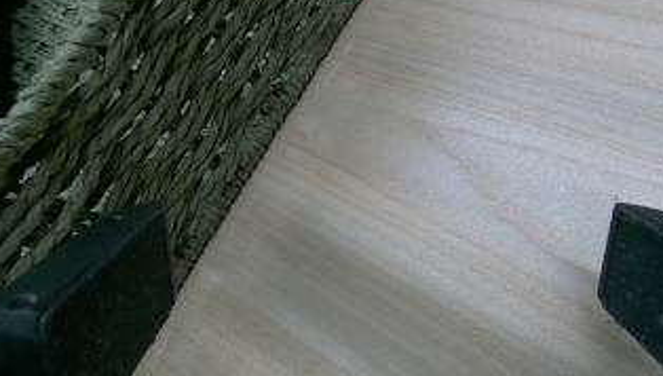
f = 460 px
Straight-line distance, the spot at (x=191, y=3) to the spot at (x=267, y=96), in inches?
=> Around 1.6 inches.
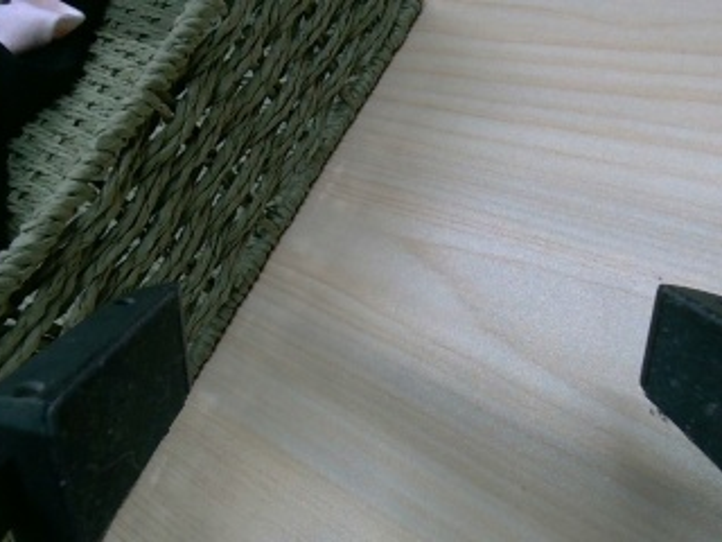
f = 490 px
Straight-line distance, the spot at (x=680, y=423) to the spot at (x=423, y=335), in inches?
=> Around 2.6 inches.
